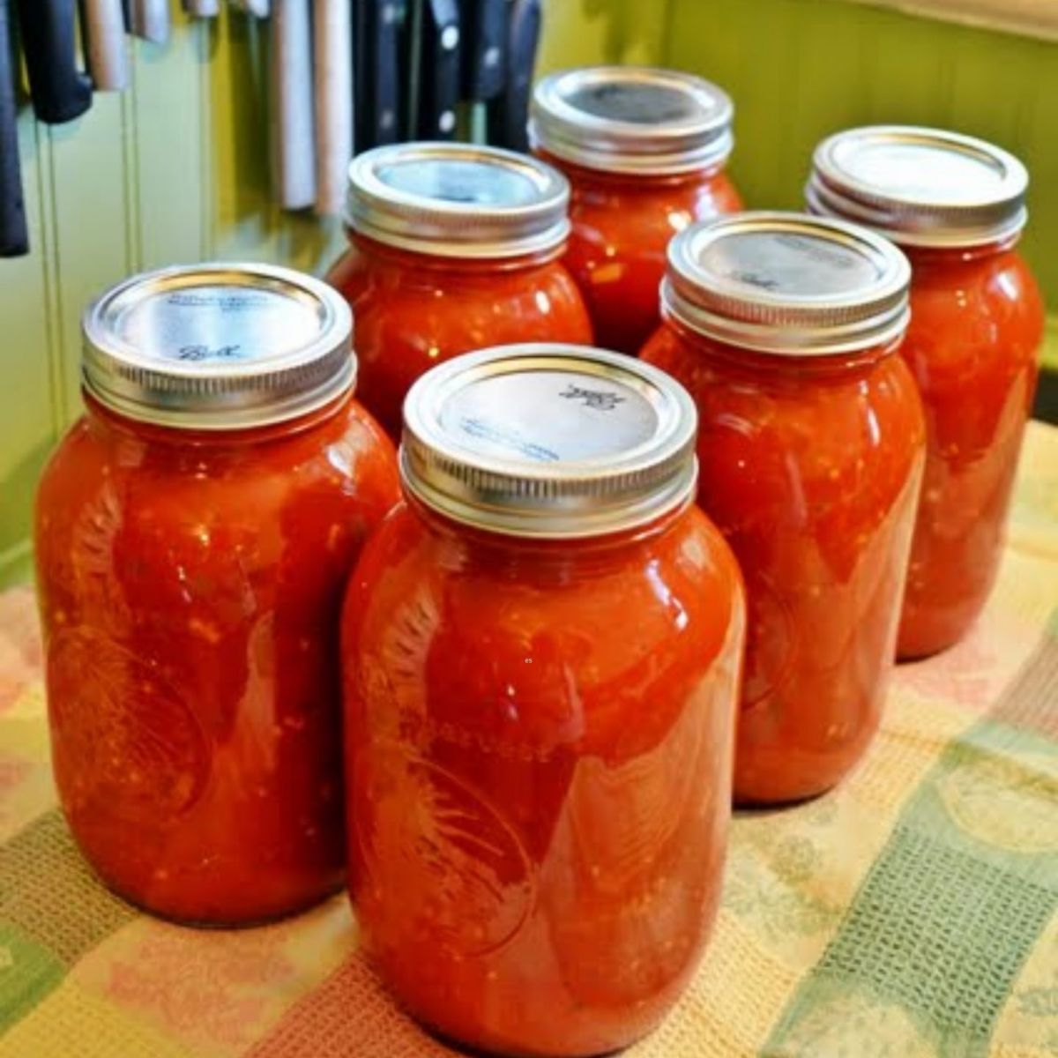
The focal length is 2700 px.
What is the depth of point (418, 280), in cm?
79.4
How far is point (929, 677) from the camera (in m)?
0.896
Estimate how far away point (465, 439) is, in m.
0.672
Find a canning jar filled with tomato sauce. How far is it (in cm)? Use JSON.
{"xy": [210, 588], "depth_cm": 70.0}
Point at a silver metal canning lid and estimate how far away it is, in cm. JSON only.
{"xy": [549, 441], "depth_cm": 67.5}
